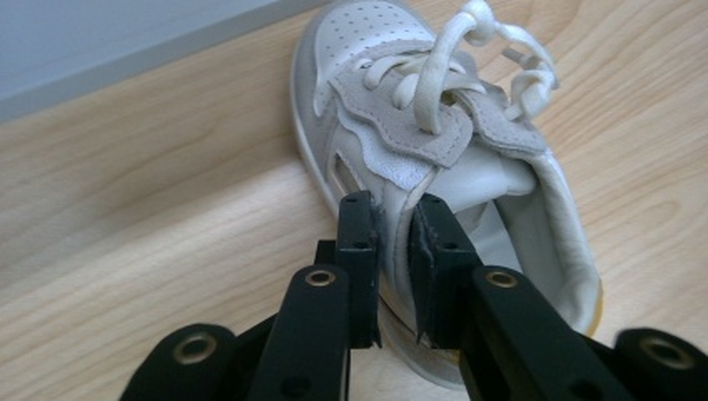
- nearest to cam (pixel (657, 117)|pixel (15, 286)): pixel (15, 286)
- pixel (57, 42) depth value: 6.2 in
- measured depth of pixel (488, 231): 6.1 in
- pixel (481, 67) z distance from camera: 7.4 in
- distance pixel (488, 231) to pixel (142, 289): 5.7 in
